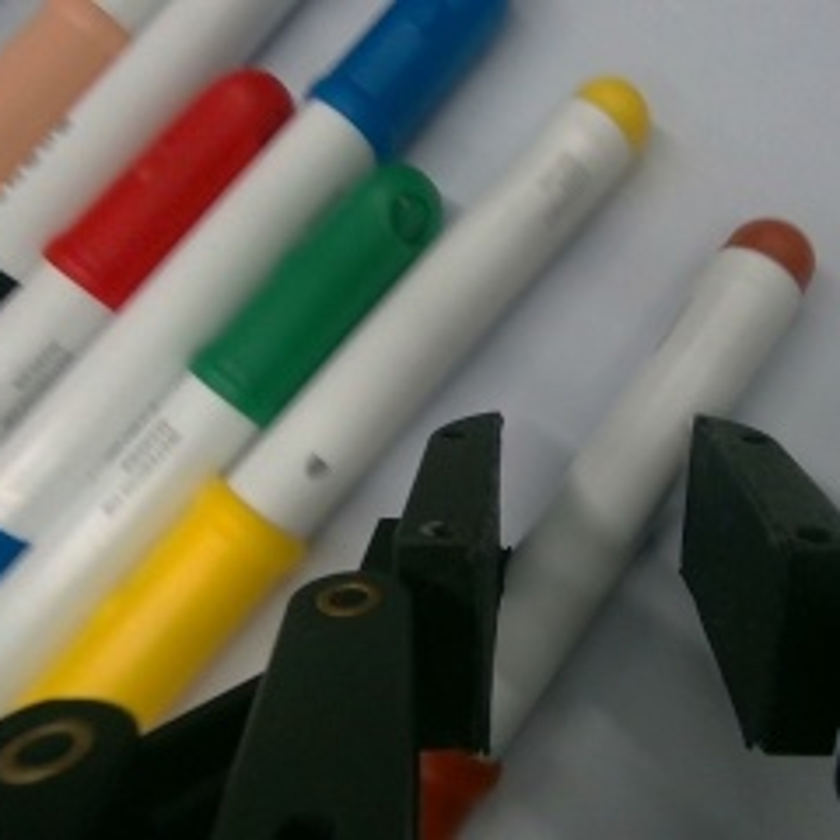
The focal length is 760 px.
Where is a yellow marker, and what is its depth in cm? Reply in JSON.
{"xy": [428, 383], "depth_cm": 11.6}
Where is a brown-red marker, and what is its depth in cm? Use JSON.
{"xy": [656, 435], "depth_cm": 11.3}
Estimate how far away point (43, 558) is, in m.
0.108
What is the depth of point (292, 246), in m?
0.123
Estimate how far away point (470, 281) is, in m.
0.118
